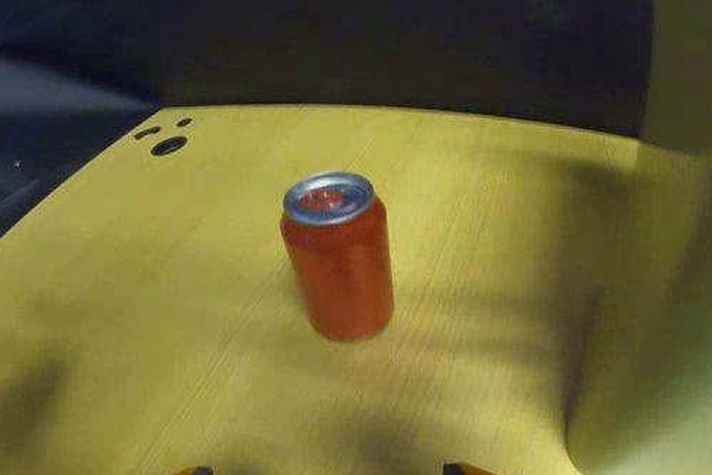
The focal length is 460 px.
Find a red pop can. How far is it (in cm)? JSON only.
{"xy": [338, 256], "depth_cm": 25.9}
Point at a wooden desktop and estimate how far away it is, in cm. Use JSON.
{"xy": [94, 330], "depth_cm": 37.3}
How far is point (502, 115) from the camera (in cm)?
48.5
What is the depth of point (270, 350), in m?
0.325
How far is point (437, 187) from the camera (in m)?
0.424
